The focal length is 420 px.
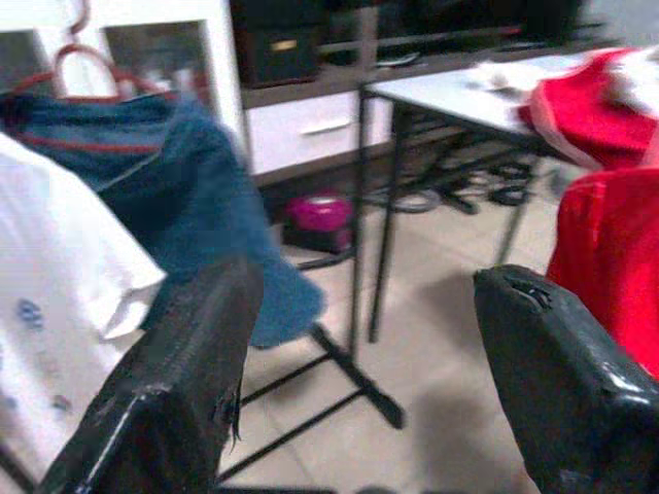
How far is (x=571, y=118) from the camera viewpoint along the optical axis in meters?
0.529

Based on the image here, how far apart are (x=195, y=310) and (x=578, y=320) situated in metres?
0.066

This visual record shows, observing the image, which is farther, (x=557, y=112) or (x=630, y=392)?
(x=557, y=112)

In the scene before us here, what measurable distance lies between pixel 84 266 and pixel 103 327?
7.7 centimetres

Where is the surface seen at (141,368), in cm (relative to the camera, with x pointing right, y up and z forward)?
(-2.9, -1.8, 6.3)

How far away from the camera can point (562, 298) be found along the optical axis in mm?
76

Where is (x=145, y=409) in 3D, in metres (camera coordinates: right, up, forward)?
(-0.026, -0.022, 0.058)

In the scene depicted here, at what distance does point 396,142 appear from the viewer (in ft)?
2.830

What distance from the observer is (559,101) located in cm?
56.9

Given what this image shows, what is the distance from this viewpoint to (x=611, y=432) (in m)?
0.059

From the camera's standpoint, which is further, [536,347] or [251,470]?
[251,470]

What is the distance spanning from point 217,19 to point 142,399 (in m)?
1.157

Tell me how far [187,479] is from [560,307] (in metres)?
0.068

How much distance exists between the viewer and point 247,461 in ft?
2.867

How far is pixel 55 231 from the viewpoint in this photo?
1.377 ft

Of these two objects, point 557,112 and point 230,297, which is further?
point 557,112

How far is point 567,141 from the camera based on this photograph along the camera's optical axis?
516mm
